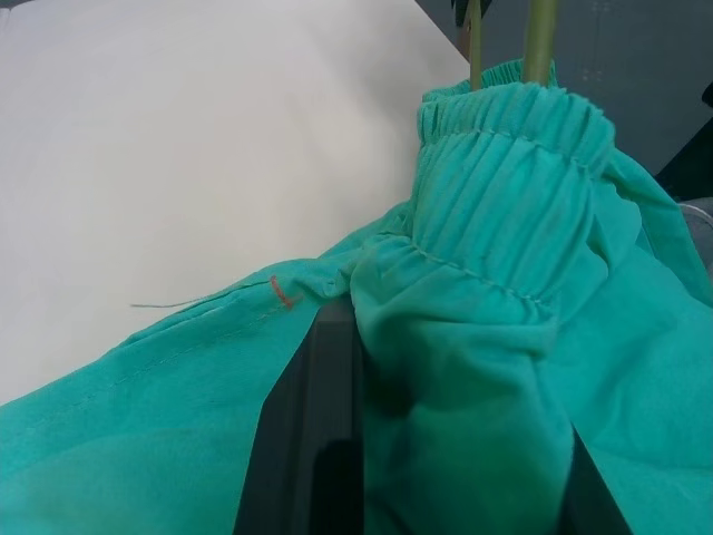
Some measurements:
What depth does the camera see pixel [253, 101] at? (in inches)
12.4 inches

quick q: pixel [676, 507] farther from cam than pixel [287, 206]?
No

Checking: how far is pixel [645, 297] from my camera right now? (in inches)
4.2 inches

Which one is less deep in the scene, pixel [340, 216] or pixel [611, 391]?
Pixel [611, 391]

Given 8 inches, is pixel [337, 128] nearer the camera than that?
No

